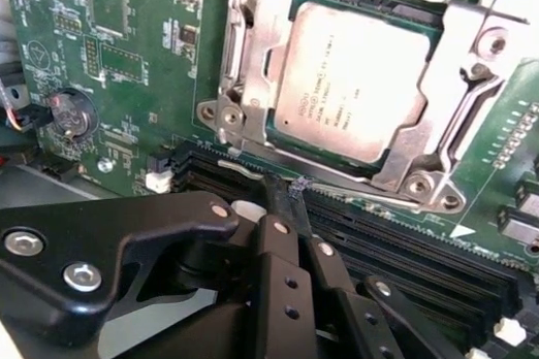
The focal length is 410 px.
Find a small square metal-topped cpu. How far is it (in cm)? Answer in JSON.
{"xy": [351, 82], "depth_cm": 12.3}
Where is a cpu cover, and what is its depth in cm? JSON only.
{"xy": [387, 168], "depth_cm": 13.4}
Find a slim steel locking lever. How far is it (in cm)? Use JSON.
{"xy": [462, 117], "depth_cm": 11.8}
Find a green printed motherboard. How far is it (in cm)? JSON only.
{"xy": [125, 40], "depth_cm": 15.6}
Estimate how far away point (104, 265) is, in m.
0.077
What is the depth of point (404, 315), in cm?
10.9
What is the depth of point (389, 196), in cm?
14.8
